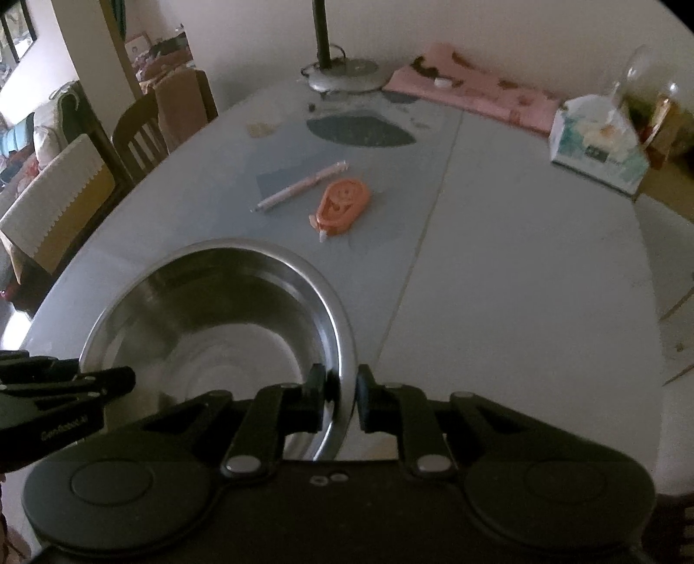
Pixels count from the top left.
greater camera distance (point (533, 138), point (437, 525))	point (533, 138)
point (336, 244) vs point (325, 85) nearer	point (336, 244)
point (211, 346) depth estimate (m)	0.198
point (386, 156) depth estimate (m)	0.420
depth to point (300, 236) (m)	0.350
